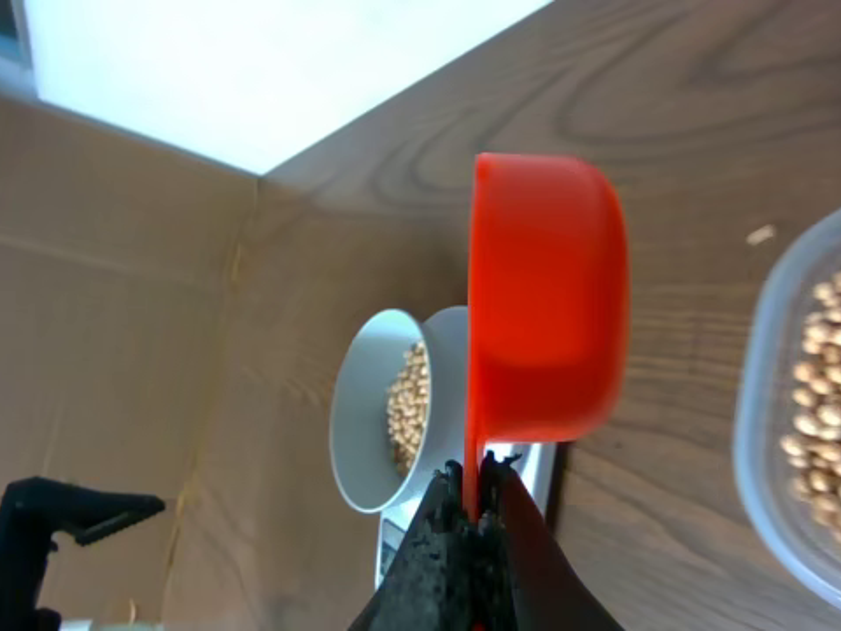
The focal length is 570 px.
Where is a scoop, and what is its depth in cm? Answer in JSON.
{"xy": [547, 263], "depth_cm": 9.5}
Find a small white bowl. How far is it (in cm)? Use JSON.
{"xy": [372, 484], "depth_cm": 35.9}
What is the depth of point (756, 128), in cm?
27.0
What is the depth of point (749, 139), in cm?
27.2
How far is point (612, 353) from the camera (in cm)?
9.7
